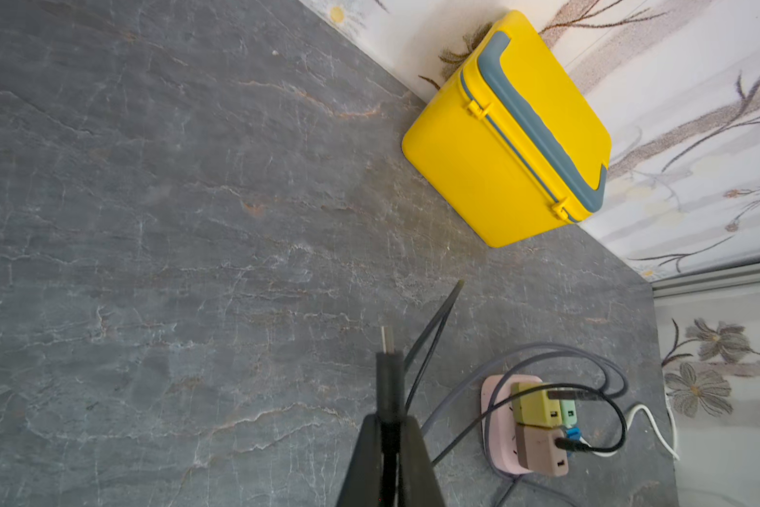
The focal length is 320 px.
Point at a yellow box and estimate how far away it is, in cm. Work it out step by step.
Pixel: (506, 141)
Edge pixels: (453, 74), (586, 217)
Size in pixels = √((586 − 453)² + (217 − 74)²) = 195 px
Actual size ≈ 20.7 cm
Depth = focal length × actual size / size in pixels = 320 × 20.7 / 195 = 34.0 cm
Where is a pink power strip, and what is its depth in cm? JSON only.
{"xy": [500, 438], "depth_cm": 35.9}
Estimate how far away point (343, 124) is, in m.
0.388
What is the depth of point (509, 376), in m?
0.400
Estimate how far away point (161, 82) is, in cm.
29.0
